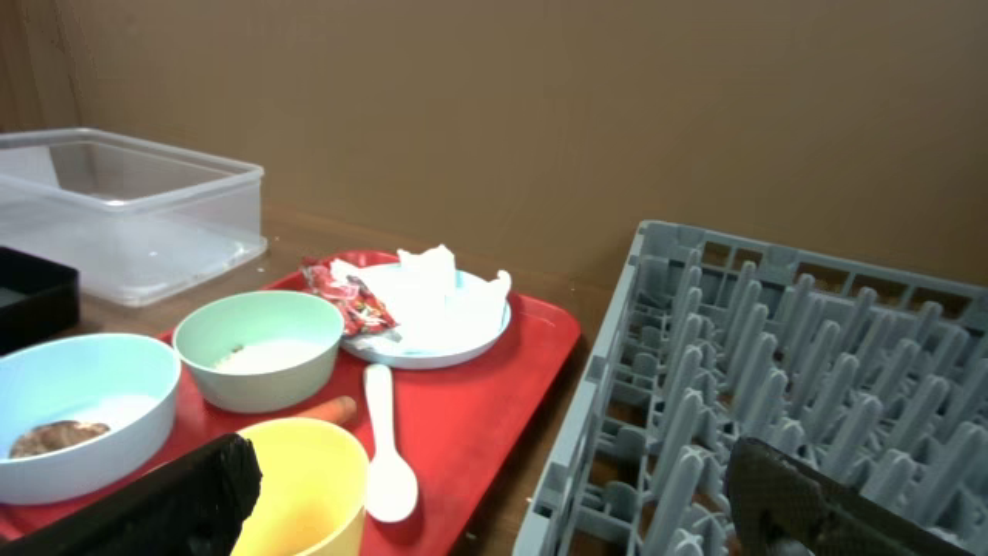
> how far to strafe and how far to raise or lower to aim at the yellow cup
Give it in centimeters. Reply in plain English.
9.3 centimetres to the left and 14.3 centimetres down.
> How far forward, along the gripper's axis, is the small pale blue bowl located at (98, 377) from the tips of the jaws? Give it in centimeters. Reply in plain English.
About 21.1 centimetres.
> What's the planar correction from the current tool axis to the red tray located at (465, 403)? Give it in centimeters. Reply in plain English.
You'd move 2.0 centimetres to the left and 18.5 centimetres down.
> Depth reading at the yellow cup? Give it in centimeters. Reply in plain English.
Around 25.0 centimetres.
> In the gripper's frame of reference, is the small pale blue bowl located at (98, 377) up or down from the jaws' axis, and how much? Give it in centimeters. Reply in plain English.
It's 13.6 centimetres down in the gripper's frame.
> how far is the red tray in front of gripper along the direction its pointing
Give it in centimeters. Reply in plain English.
24.7 centimetres or so.
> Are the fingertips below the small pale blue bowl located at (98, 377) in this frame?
Yes.
